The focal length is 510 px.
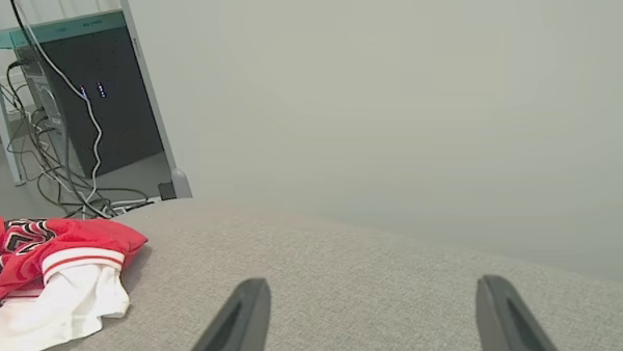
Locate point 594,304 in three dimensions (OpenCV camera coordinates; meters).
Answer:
(0.207, 0.093, 0.347)

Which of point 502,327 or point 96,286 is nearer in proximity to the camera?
point 502,327

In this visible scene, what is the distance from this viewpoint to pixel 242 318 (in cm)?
9.2

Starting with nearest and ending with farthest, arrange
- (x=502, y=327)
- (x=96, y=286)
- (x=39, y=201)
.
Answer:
(x=502, y=327) < (x=96, y=286) < (x=39, y=201)

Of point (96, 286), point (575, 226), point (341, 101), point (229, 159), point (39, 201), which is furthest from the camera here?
point (39, 201)

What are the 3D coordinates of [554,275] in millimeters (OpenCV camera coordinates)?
(199, 81, 394)

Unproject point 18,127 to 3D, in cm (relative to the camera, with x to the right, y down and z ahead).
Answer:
(-103.1, -16.2, 195.1)

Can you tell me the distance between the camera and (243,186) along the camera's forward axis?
1.042m

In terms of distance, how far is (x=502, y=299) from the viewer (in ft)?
0.302

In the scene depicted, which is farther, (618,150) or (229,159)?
(229,159)

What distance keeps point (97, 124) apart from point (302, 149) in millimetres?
1235

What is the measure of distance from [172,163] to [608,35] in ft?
2.882

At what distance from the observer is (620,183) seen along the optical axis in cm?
58.9

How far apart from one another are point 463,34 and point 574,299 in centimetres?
40.3

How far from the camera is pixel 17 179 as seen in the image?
6.291 feet

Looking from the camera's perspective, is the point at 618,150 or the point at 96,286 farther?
the point at 618,150

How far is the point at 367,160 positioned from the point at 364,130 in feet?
0.162

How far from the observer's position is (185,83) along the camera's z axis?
1033mm

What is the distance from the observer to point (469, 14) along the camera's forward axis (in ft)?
2.108

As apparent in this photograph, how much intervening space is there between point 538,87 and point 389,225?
1.069 feet

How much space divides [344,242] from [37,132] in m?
1.630

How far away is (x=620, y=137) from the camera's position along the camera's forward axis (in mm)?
574

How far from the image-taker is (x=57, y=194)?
6.056 ft
